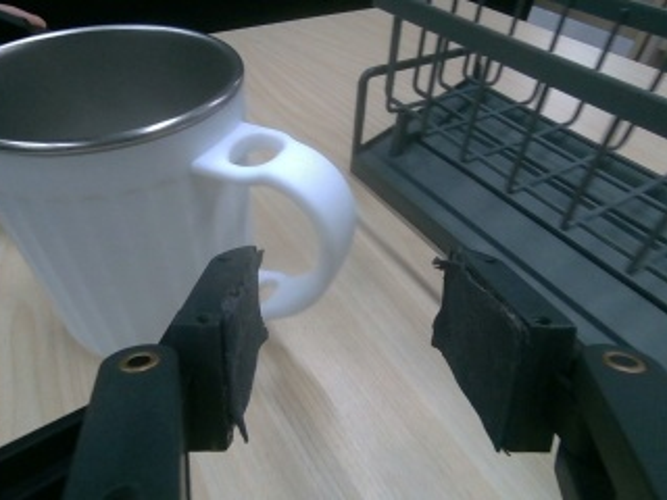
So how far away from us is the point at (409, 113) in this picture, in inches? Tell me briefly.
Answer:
The point at (409, 113) lies at roughly 9.5 in from the camera.
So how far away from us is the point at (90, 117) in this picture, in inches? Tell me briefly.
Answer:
The point at (90, 117) lies at roughly 6.3 in from the camera.
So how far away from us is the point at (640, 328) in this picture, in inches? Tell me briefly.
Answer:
The point at (640, 328) lies at roughly 7.0 in from the camera.
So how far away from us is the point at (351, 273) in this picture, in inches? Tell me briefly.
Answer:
The point at (351, 273) lies at roughly 8.6 in from the camera.
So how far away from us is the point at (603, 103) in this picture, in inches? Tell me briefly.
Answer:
The point at (603, 103) lies at roughly 5.6 in from the camera.
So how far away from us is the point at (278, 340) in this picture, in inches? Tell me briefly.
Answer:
The point at (278, 340) lies at roughly 7.4 in from the camera.
